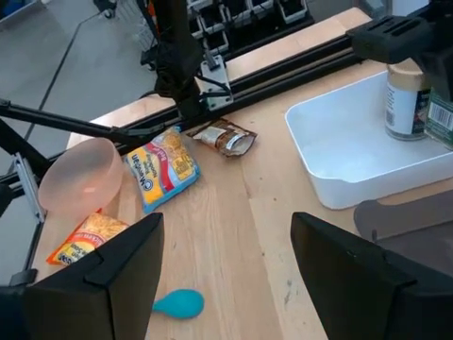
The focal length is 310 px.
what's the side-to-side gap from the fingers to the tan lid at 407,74 22.4 centimeters to the right
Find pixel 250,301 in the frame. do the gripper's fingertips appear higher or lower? higher
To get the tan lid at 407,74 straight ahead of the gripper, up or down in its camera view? up
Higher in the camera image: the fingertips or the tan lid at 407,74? the tan lid at 407,74
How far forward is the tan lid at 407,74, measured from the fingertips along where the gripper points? 25.9 centimeters
